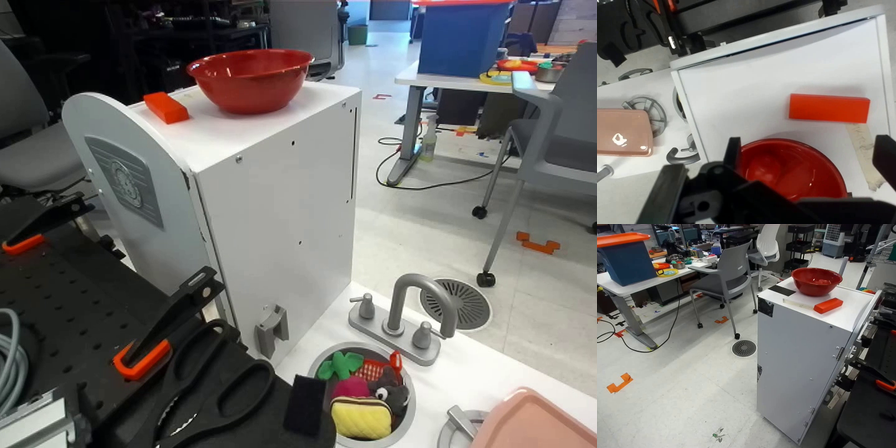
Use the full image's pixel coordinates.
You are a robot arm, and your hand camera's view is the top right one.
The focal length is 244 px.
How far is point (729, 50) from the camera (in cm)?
24.5
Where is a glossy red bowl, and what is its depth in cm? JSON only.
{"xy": [818, 166], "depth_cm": 29.1}
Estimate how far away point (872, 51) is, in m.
0.27
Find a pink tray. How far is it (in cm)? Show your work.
Position in the image: (615, 132)
Opposite edges: (615, 108), (615, 156)
Apparent span = 156 - 108 = 48 px
Physical span: about 15.1 cm
Depth = focal length * physical span / apparent span = 244 * 15.1 / 48 = 76.8 cm
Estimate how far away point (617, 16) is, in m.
0.42
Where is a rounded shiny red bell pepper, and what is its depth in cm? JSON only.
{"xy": [765, 167], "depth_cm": 29.8}
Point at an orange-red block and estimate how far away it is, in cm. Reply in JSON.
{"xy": [829, 108], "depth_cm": 29.0}
